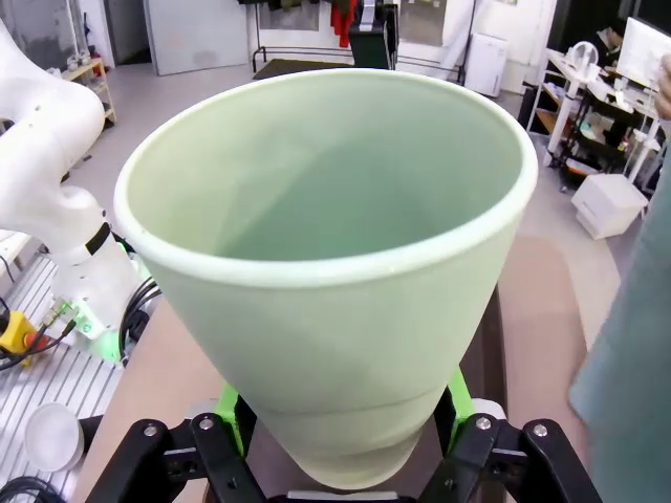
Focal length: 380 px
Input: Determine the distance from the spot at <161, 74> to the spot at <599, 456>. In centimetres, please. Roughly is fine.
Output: Somewhere around 445 cm.
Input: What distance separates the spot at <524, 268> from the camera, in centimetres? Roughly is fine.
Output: It's roughly 54 cm from the lens.
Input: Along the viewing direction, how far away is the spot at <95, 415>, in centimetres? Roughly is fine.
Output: Roughly 48 cm.
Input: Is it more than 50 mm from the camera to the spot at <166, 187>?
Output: Yes
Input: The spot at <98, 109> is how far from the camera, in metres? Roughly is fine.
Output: It's about 0.46 m away.
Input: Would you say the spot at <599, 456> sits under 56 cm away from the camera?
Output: Yes
